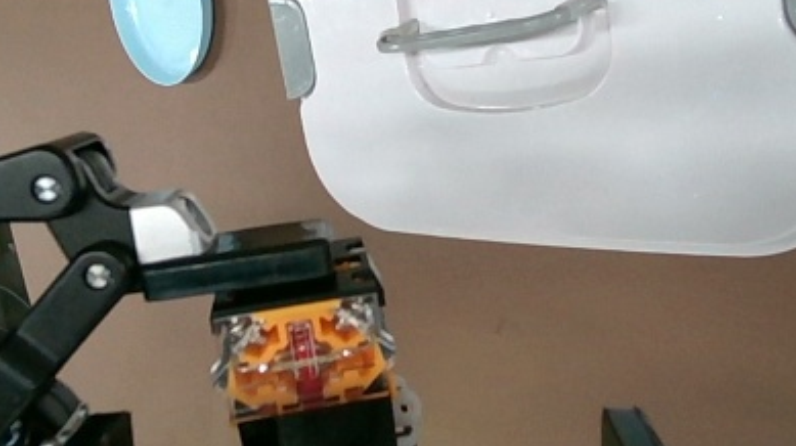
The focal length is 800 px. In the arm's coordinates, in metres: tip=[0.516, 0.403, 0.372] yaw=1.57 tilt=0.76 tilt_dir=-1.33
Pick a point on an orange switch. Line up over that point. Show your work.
Orange switch: at (299, 377)
Where the gripper would land: (368, 424)
Offset right in the picture ≈ -0.006 m
Offset up in the picture ≈ 0.014 m
Picture right, in the arm's axes = (cos(yaw), sin(yaw)) = (cos(1.57), sin(1.57)) = (0.001, 1.000)
Picture up, in the arm's axes = (-sin(yaw), cos(yaw)) = (-1.000, 0.001)
Move = offset right * picture right + offset up * picture up = -0.006 * (0.001, 1.000) + 0.014 * (-1.000, 0.001) = (-0.014, -0.006) m
New position = tip + move = (0.516, 0.403) + (-0.014, -0.006) = (0.502, 0.397) m
Distance to move = sqrt((-0.014)^2 + (-0.006)^2) = 0.015 m
Lined up to begin with (within 0.02 m)? 0.015 < 0.02, so yes
